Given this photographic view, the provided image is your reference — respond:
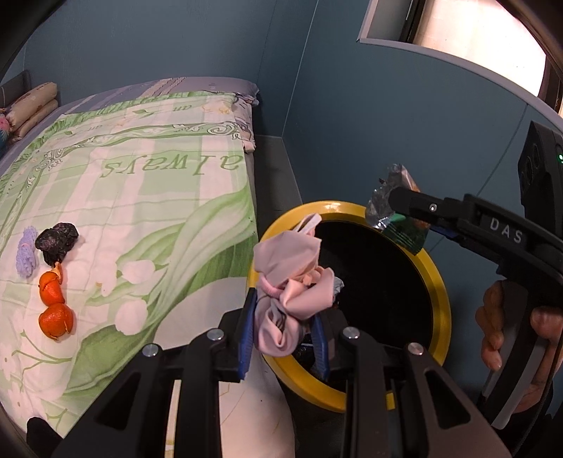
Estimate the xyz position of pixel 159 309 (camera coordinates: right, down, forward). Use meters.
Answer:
(-0.147, 0.084, 0.222)

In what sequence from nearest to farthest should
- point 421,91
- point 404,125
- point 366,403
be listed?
1. point 366,403
2. point 421,91
3. point 404,125

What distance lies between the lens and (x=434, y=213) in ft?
0.376

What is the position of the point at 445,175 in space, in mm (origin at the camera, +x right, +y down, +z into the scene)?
(326, -128, 326)

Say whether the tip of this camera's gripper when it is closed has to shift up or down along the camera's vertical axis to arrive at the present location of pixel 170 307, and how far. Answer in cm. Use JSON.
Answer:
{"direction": "down", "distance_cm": 4.6}

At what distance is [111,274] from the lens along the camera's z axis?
230 millimetres

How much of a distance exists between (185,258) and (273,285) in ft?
0.690

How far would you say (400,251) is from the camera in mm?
302

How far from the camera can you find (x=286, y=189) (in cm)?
120.5

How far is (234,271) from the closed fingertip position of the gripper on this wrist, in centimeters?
16.9

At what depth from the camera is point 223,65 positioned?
110.9 centimetres

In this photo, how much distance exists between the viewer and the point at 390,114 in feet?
1.525

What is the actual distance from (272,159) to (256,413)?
141.5 centimetres

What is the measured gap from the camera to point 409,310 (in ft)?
0.937

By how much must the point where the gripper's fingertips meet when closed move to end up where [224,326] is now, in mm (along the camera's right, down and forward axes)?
(-25, 4, -41)

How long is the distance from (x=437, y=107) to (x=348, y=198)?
442 mm

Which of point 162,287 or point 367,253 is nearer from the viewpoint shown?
point 162,287

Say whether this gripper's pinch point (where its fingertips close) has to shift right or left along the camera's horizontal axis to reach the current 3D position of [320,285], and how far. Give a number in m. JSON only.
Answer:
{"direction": "right", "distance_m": 0.018}

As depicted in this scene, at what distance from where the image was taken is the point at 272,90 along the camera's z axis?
1329 millimetres

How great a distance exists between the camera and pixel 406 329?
27.3cm

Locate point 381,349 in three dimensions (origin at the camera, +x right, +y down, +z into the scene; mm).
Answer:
(38, 42, 68)

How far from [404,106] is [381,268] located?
1.371 feet

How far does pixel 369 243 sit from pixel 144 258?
34.1 centimetres

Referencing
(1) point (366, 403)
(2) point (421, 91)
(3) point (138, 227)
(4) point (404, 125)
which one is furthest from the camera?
(4) point (404, 125)

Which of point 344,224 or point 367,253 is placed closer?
point 344,224

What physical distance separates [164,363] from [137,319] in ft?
0.645

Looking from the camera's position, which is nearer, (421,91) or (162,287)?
(162,287)
